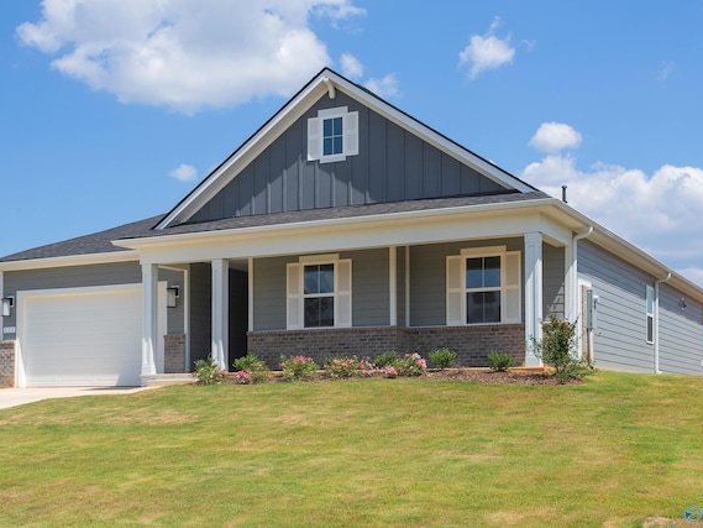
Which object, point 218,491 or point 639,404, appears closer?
point 218,491

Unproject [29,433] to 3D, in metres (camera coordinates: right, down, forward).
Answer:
(-5.18, 2.72, 15.97)

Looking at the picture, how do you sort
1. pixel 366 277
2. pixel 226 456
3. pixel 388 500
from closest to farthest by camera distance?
pixel 388 500 < pixel 226 456 < pixel 366 277

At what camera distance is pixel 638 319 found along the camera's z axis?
24.9 meters

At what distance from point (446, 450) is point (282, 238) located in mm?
9354

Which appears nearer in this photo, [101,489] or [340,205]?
[101,489]

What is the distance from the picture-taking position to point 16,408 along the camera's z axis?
18637mm

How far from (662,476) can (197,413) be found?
27.2 ft

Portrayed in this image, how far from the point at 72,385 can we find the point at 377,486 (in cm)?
1659

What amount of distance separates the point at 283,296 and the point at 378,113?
462 cm

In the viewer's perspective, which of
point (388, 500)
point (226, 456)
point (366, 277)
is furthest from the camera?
point (366, 277)

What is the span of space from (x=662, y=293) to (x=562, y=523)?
20130 millimetres

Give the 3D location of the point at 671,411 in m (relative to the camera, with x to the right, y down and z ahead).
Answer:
(4.63, 2.13, 14.37)

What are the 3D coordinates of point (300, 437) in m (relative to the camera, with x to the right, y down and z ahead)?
(-0.71, 2.42, 13.87)

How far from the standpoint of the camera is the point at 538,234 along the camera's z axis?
60.4ft

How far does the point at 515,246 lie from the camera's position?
20.5m

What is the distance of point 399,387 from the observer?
1703cm

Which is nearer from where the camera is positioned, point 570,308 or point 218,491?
point 218,491

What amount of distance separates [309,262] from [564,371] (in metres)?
7.18

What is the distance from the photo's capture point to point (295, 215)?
2169cm

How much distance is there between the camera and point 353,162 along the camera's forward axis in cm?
2183

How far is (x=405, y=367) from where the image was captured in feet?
61.2

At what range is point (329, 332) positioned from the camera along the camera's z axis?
21.6 meters
